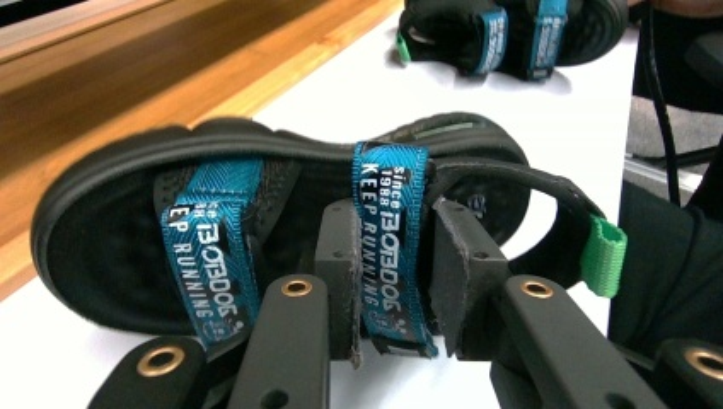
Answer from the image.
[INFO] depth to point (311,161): 0.100 meters.
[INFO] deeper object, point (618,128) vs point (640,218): Point (640,218).
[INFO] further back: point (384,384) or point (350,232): Point (384,384).
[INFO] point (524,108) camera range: 0.300 meters.
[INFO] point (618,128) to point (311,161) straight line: 0.290 meters.
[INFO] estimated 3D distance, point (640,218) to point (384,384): 0.328 meters.
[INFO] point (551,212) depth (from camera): 0.227 meters.
